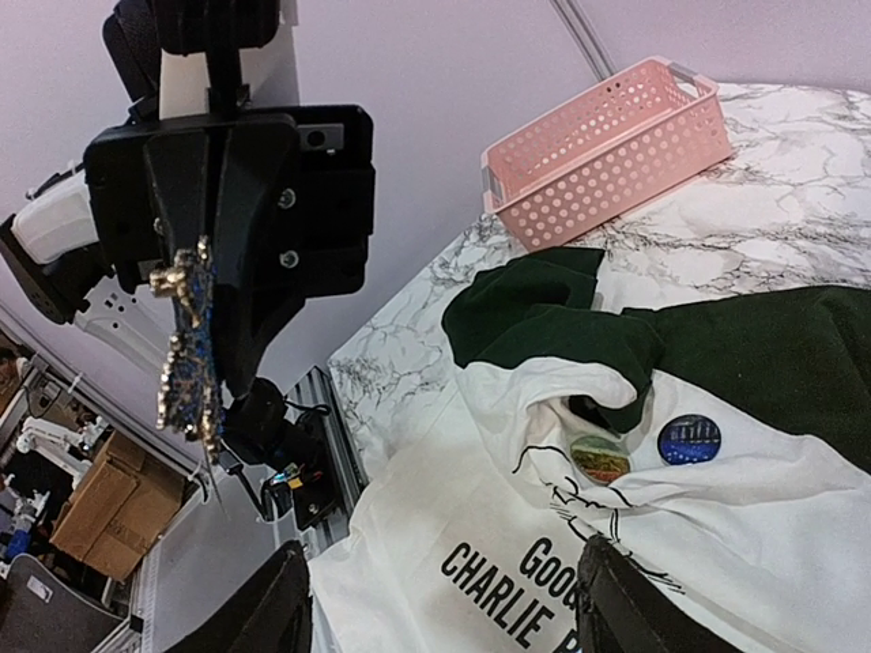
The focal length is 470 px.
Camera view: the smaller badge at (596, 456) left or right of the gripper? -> Right.
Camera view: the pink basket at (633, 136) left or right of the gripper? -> Right.
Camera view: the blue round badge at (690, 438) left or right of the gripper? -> Right.
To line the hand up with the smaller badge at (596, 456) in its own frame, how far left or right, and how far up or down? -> Right 4.1 in; down 4.4 in.
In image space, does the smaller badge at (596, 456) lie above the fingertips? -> Yes.
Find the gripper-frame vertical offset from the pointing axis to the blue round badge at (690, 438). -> Down 3.7 in.
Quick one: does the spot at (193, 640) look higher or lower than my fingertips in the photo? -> Lower.
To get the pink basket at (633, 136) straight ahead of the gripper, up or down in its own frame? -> Up.
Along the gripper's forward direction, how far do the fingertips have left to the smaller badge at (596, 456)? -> Roughly 6.3 in.
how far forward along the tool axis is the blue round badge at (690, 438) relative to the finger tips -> Roughly 5.8 in.
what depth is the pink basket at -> Roughly 16.3 in.
